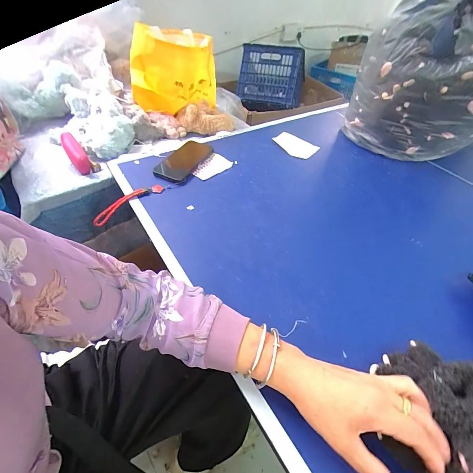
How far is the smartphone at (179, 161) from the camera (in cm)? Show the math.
Edge pixels: (164, 179), (203, 143)
Physical size across the line of sight ≈ 12.9 cm
Size in the image = √((203 - 164)² + (179 - 143)²) = 53 px
Focal length ≈ 270 px
Depth = focal length · physical size / size in the image = 270 · 12.9 / 53 = 65.7 cm
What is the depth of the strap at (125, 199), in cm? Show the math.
Edge pixels: (93, 223), (159, 185)
Physical size across the line of sight ≈ 15.7 cm
Size in the image = √((159 - 93)² + (223 - 185)²) = 76 px
Depth = focal length · physical size / size in the image = 270 · 15.7 / 76 = 55.8 cm
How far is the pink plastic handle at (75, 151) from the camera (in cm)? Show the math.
Edge pixels: (63, 132), (88, 174)
Physical size across the line of sight ≈ 11.6 cm
Size in the image = √((88 - 63)² + (174 - 132)²) = 49 px
Depth = focal length · physical size / size in the image = 270 · 11.6 / 49 = 63.9 cm
